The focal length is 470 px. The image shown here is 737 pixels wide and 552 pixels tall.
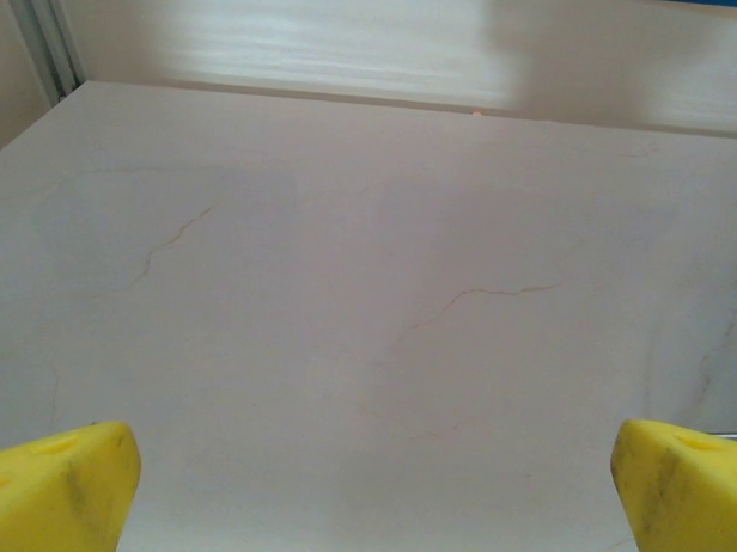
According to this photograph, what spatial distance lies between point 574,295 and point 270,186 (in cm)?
25.8

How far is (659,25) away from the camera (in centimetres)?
49.3

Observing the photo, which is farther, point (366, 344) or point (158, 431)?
point (366, 344)

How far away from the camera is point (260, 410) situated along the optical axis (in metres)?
0.25

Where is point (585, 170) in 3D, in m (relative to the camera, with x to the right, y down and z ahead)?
(0.216, -0.106, 0.466)

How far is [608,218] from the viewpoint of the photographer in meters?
0.41

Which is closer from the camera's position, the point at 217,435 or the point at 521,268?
the point at 217,435

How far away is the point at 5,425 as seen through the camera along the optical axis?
0.771 ft

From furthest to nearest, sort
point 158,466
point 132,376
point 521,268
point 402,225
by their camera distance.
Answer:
1. point 402,225
2. point 521,268
3. point 132,376
4. point 158,466

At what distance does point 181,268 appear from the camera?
1.066 feet

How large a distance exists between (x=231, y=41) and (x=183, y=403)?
435mm

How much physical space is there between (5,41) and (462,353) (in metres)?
0.55

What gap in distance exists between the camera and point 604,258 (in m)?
0.37

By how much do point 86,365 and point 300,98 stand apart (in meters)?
0.41

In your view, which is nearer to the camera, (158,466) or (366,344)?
(158,466)

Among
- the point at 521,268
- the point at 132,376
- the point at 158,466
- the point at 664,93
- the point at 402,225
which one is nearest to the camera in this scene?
the point at 158,466

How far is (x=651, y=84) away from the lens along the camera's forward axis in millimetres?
533

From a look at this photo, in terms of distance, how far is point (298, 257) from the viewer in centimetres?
34.2

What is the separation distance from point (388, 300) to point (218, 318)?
0.363 ft

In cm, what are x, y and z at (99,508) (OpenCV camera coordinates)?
(-4.8, 4.1, 8.3)

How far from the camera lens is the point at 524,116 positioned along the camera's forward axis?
0.57 m

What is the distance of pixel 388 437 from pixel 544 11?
0.47m

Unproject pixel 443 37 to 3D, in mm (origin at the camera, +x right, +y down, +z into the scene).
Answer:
(82, -262, 512)
